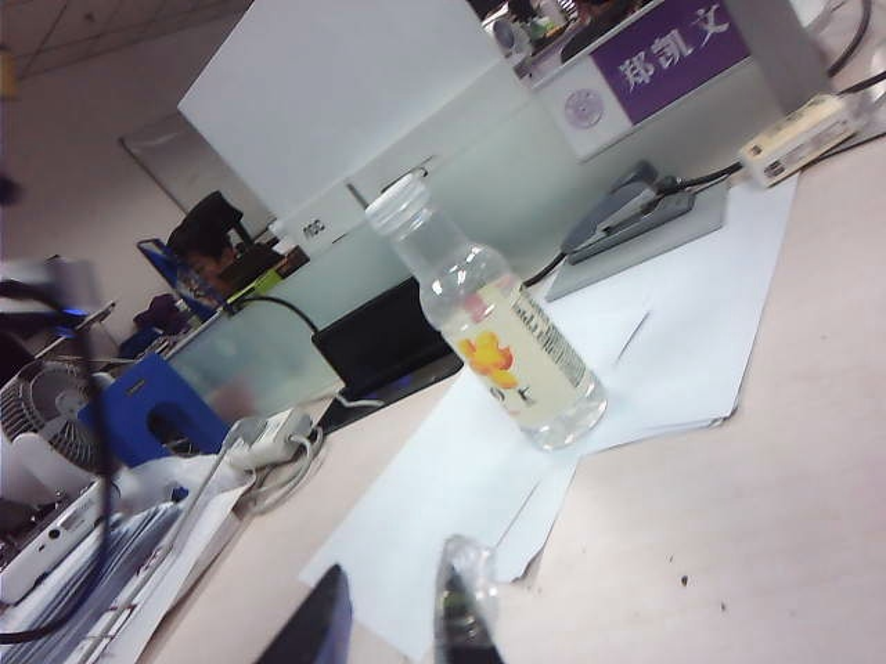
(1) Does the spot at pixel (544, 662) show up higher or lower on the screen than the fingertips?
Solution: In the image, the spot at pixel (544, 662) appears lower than the fingertips.
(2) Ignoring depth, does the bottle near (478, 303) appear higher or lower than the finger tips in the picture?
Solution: The bottle near (478, 303) is higher in the picture.
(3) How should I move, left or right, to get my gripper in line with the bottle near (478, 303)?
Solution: I'd say right.
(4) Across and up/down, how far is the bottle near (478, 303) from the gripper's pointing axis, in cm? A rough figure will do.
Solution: It's 2 cm right and 11 cm down.
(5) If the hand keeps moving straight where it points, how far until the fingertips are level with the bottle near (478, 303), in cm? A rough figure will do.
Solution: The bottle near (478, 303): 28 cm.
